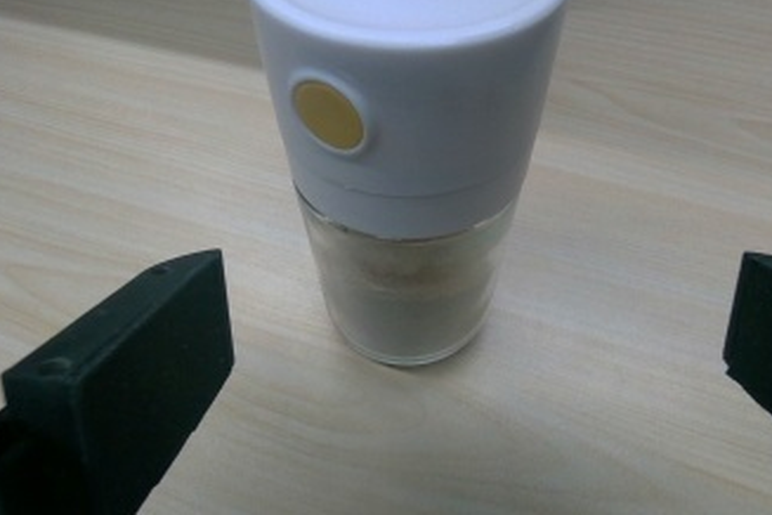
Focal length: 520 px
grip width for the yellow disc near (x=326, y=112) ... 1.7 centimeters.
